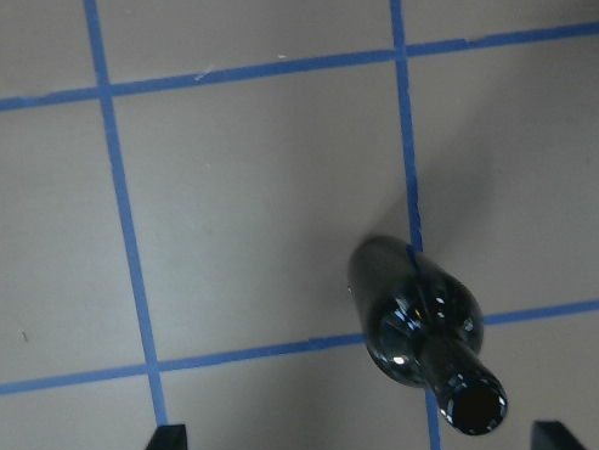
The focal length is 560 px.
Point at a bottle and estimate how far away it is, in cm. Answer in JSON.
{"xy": [423, 324], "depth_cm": 31.1}
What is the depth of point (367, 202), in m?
0.468
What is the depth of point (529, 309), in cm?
49.1
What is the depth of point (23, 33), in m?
0.432
